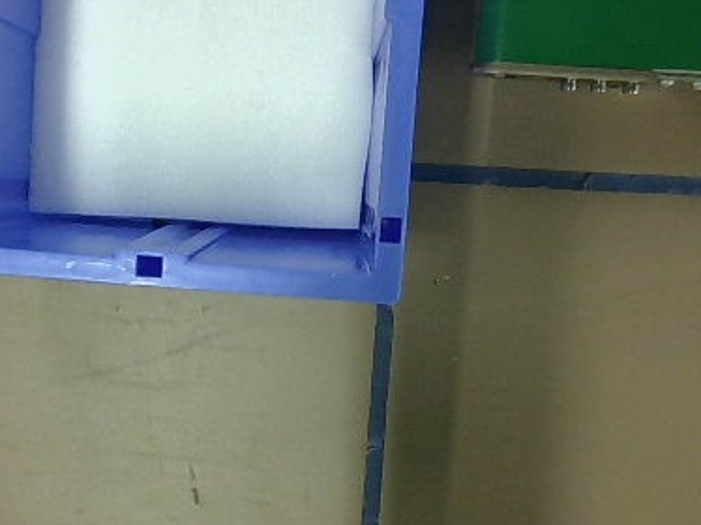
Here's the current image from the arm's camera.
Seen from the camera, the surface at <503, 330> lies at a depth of 483 millimetres.
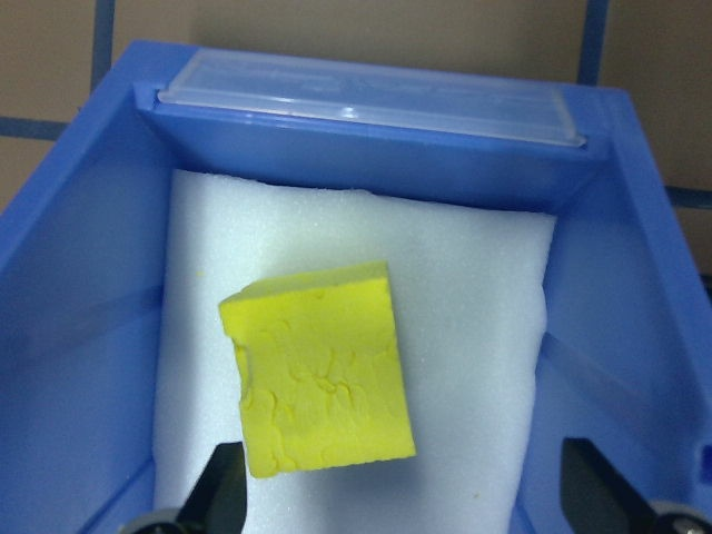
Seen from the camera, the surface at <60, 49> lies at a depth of 252 millimetres.
